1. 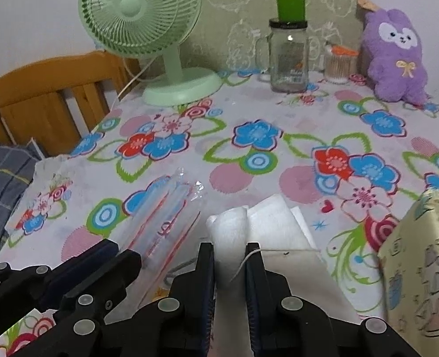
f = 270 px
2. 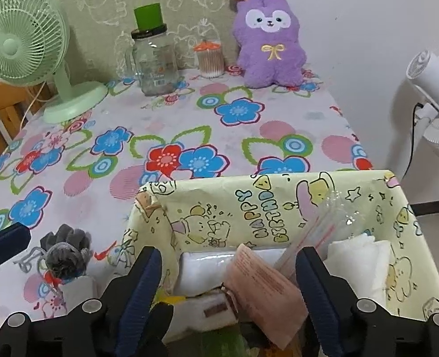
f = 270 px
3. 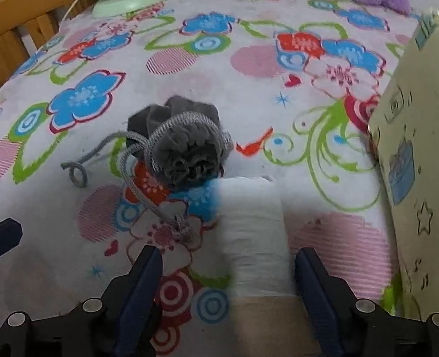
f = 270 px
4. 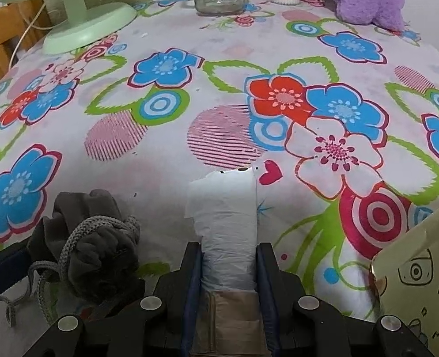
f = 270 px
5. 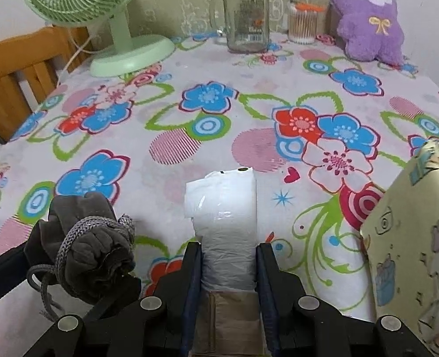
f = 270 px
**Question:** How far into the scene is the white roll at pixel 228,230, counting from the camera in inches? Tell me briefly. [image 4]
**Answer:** Maybe 4.5 inches.

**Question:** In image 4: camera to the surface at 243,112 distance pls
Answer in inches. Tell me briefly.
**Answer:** The surface at 243,112 sits about 7.8 inches away.

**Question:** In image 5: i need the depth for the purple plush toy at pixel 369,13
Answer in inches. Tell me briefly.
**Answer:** 14.0 inches from the camera.

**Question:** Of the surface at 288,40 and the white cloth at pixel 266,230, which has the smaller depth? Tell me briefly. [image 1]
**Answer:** Closer: the white cloth at pixel 266,230

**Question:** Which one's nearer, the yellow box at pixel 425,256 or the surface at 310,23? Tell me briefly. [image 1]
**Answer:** The yellow box at pixel 425,256 sits closer.

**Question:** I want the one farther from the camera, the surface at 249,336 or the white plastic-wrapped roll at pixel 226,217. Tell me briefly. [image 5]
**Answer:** That's the white plastic-wrapped roll at pixel 226,217.

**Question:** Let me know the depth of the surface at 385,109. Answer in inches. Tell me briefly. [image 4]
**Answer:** It's 7.7 inches away.

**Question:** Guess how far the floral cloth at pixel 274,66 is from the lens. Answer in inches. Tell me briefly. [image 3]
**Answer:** Estimated at 8.8 inches.

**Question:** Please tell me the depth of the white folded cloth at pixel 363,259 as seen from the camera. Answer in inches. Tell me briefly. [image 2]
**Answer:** The white folded cloth at pixel 363,259 sits about 5.3 inches away.

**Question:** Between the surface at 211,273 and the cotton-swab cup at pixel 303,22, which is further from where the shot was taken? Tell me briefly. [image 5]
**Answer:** The cotton-swab cup at pixel 303,22 sits farther back.

